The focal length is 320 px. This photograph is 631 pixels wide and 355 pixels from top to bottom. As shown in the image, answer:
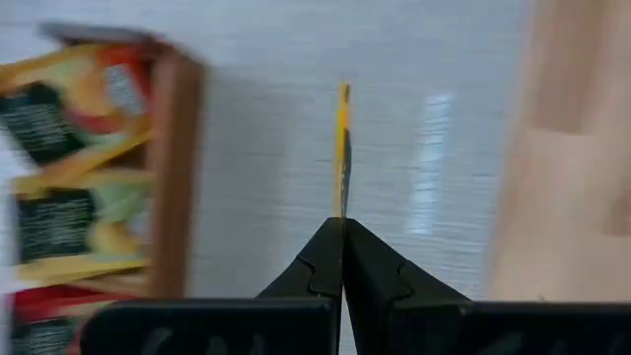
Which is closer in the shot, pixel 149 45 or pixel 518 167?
pixel 149 45

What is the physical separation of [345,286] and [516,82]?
206mm

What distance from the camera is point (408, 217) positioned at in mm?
232

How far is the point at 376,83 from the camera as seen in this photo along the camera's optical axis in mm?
228

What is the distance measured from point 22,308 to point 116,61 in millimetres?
158

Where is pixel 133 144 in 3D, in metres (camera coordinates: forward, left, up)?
(0.200, 0.116, 0.023)

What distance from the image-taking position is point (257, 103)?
236 mm

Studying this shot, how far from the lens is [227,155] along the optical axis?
0.241 meters

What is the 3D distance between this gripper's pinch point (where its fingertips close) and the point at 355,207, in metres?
0.127

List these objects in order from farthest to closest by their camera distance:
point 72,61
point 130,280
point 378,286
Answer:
point 130,280, point 72,61, point 378,286

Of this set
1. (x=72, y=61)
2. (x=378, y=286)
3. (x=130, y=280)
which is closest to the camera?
(x=378, y=286)

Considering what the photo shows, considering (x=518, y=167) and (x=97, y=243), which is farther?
(x=518, y=167)

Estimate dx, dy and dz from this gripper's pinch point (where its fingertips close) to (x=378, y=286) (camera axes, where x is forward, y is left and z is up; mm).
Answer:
(-44, -2, -3)

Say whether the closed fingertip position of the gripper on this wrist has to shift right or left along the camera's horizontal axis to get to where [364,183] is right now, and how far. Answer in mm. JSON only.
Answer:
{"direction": "right", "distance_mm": 24}

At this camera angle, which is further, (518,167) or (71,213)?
(518,167)

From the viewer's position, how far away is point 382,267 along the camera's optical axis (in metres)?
0.071

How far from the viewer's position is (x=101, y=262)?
20.0cm

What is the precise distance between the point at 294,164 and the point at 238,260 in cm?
8.7

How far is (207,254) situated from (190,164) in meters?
0.072

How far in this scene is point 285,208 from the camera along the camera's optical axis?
0.787 ft

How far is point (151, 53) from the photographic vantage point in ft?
0.627

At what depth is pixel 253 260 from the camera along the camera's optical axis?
245mm

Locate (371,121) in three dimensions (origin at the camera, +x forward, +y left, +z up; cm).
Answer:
(23.0, -3.8, 4.2)

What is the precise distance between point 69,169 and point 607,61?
1.153 ft

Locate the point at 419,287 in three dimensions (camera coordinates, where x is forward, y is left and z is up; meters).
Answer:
(0.062, -0.020, -0.021)

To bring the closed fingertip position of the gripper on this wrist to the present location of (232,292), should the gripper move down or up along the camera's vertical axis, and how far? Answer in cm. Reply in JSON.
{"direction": "down", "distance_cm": 6.8}

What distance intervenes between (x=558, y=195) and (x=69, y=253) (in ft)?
1.059
